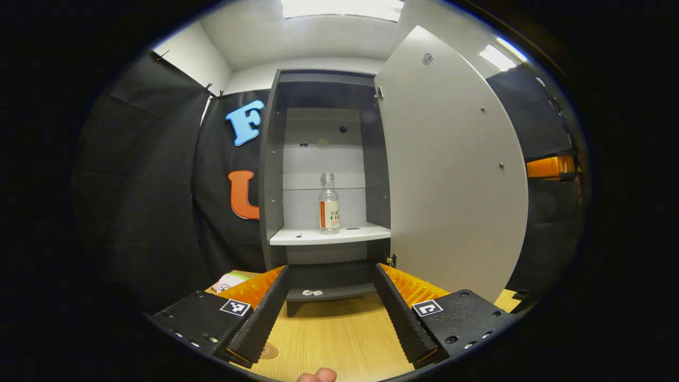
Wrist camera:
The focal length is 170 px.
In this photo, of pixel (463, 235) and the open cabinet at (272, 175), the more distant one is the open cabinet at (272, 175).
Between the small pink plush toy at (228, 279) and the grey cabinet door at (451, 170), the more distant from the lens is the small pink plush toy.
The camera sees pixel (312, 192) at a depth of 680 millimeters.
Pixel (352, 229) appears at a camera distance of 531 millimeters.
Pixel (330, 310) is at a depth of 469 millimeters.
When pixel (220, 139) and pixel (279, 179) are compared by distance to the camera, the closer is pixel (279, 179).
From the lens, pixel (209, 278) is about 710 millimeters away.
